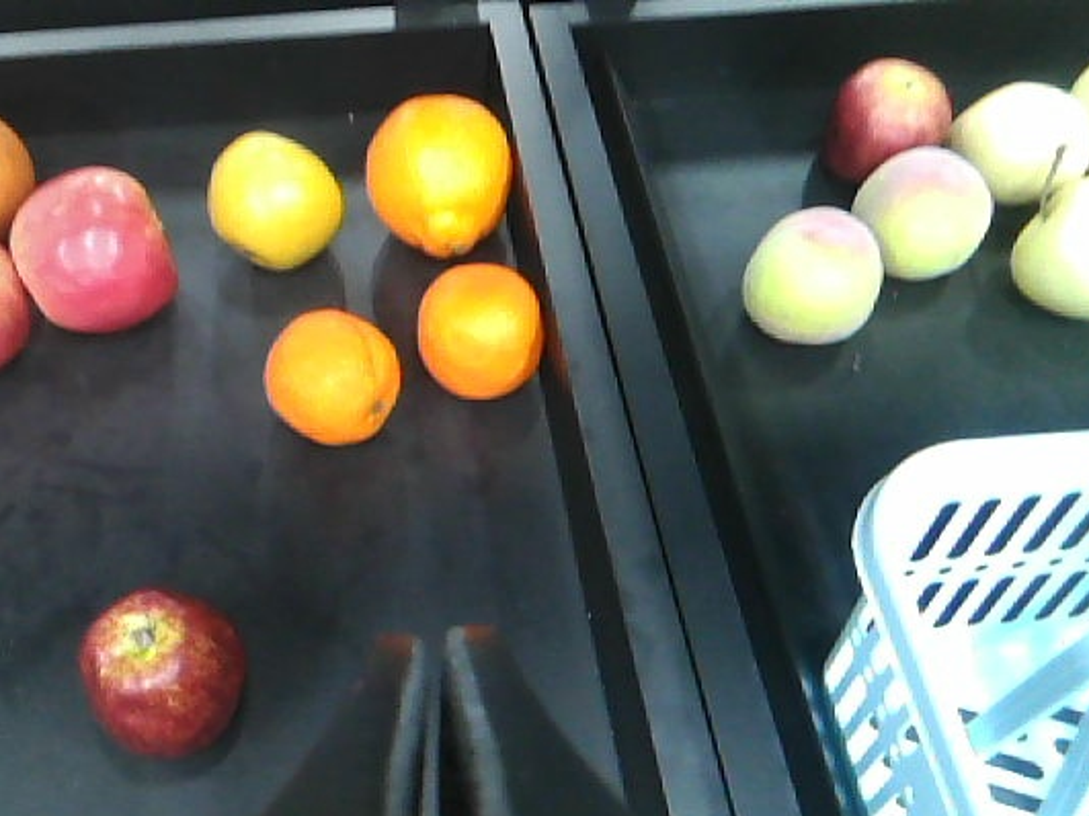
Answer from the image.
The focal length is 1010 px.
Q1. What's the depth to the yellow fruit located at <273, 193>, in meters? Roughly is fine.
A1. Roughly 0.61 meters.

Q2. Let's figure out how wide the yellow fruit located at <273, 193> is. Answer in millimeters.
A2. Roughly 82 millimeters.

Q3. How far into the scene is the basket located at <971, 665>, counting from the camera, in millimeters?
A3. Roughly 501 millimeters.

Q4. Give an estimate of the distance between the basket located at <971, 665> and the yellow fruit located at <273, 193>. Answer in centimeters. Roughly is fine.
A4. Roughly 45 centimeters.

